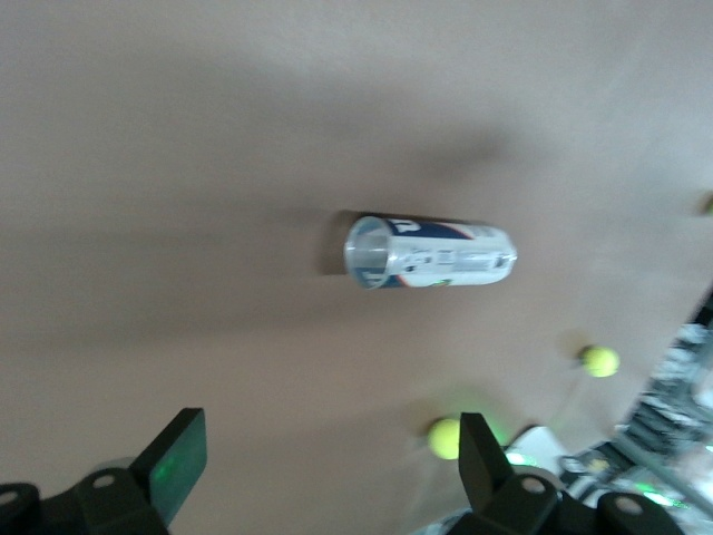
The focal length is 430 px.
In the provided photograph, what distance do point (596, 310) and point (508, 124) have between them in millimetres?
581

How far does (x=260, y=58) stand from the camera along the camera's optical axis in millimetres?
343

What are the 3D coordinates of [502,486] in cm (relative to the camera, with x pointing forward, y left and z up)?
(10.9, -3.6, -5.4)

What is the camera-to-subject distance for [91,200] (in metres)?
0.325

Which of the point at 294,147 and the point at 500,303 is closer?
the point at 294,147

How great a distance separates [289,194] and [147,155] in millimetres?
127

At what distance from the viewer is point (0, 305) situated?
326 millimetres

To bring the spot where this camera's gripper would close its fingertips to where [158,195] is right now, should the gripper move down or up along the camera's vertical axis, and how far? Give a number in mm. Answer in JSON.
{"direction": "up", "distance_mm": 125}

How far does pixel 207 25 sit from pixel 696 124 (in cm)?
86.9

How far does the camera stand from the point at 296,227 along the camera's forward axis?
0.434 meters

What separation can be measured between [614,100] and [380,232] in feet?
1.442

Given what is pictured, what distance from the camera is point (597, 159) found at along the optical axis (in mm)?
662

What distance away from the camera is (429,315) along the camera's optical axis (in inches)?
24.29

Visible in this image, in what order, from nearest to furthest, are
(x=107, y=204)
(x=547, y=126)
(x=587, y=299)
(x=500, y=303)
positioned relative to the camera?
1. (x=107, y=204)
2. (x=547, y=126)
3. (x=500, y=303)
4. (x=587, y=299)

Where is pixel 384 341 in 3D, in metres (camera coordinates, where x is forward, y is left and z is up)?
(0.590, -0.034, -0.095)

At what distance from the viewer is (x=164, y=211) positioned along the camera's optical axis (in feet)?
1.173

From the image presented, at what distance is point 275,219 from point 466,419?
1.026 ft

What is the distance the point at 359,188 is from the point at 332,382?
0.264 metres

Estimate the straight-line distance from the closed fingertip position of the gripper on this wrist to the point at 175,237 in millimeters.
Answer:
273

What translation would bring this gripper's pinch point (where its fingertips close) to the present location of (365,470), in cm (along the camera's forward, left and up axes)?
(55.4, -2.0, -26.9)

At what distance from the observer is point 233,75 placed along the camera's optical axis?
1.108 ft

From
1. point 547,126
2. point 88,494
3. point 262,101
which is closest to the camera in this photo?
point 88,494

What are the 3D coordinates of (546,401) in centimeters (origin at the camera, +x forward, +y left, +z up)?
(101.5, -44.1, -30.6)

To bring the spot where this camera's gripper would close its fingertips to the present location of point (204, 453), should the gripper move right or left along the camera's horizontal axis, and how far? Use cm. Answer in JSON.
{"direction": "left", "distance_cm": 4.5}

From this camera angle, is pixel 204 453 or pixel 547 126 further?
pixel 547 126

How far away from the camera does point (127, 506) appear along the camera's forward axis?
9.3 centimetres
